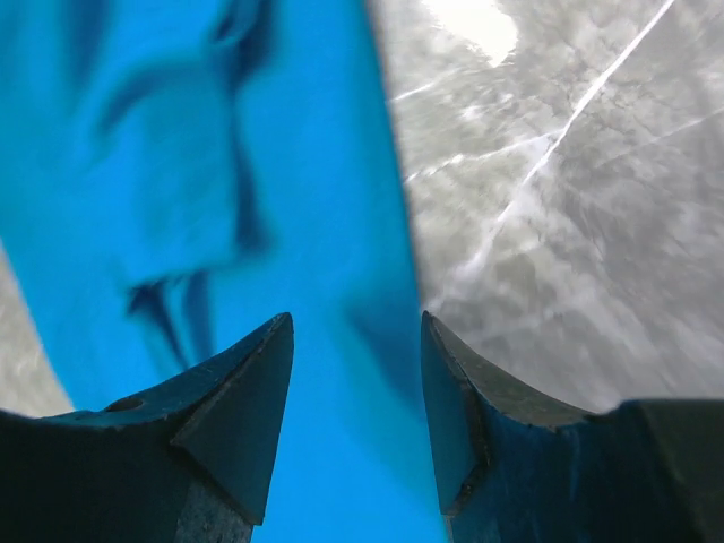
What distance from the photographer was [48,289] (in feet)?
0.76

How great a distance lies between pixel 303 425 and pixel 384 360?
57mm

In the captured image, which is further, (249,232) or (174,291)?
(174,291)

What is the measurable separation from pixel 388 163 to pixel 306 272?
54 millimetres

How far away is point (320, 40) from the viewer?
0.455 ft

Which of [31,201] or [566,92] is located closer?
[566,92]

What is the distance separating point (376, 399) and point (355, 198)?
8.3 centimetres

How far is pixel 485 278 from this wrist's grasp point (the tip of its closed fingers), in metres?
0.05

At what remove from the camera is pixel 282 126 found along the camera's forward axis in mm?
155

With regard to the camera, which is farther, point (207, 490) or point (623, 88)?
point (623, 88)

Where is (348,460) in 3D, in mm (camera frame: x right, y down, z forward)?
(-10, 86, 198)

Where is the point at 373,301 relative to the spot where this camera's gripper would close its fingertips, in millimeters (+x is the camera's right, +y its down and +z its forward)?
(6, -6, 17)

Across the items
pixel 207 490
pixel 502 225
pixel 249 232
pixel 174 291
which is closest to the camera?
pixel 207 490

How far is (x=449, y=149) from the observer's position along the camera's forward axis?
0.463 ft

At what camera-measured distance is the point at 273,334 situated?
0.12m

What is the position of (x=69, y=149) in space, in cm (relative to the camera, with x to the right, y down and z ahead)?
(-12.9, -5.1, 18.9)

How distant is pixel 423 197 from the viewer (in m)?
0.15

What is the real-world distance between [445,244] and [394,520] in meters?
0.13

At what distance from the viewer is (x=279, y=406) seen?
0.13m

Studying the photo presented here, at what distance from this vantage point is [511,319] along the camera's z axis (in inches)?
5.99

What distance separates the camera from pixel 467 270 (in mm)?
152

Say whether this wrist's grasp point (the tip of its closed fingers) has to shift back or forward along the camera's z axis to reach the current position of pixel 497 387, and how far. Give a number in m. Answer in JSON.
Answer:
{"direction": "back", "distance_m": 0.064}

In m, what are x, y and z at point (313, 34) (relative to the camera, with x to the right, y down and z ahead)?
(-0.018, -0.073, 0.138)

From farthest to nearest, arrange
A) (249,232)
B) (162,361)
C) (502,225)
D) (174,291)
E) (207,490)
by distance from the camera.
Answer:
(162,361) > (174,291) > (249,232) > (502,225) > (207,490)

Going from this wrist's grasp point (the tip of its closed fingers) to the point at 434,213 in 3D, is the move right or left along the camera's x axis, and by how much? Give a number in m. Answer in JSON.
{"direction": "right", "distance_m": 0.027}

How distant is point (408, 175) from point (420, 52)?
37 millimetres

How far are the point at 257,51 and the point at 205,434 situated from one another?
0.12m
